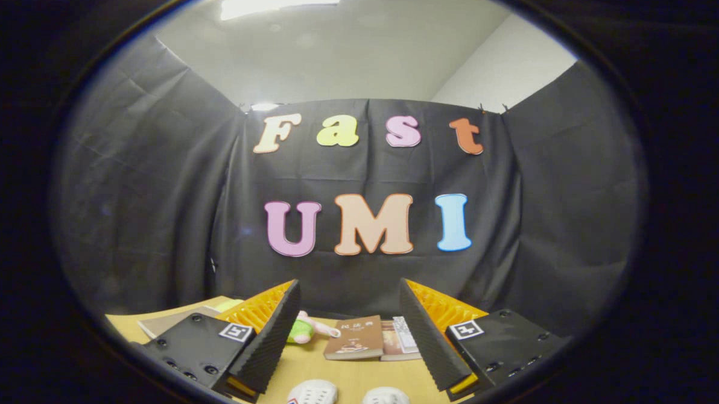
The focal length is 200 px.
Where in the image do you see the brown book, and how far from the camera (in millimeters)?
(354,338), 481 millimeters

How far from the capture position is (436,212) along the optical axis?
3.063ft

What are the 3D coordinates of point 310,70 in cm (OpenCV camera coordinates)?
(-58.8, -189.7, 188.6)

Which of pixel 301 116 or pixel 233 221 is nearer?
pixel 233 221

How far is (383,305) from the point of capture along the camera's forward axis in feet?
2.740

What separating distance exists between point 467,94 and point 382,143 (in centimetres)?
156.0

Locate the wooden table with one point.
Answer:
(350, 373)

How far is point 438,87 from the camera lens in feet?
7.613

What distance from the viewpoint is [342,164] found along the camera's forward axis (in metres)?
1.064

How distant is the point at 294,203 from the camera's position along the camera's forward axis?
3.367 feet

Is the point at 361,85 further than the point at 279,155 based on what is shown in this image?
Yes

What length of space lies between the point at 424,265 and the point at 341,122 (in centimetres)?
105.6

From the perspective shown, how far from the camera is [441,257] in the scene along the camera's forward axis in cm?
86.4

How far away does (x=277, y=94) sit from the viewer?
2.187 metres

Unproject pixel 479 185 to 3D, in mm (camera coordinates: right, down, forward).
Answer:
(638, -102, 912)

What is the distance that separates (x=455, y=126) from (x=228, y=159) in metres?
1.461

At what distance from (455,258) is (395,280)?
0.319 metres

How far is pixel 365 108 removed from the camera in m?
1.174

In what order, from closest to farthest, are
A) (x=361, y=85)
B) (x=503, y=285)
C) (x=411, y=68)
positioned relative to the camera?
(x=503, y=285) < (x=411, y=68) < (x=361, y=85)

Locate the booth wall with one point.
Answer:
[145, 192]

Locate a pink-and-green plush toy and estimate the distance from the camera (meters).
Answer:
(305, 330), 0.468 meters
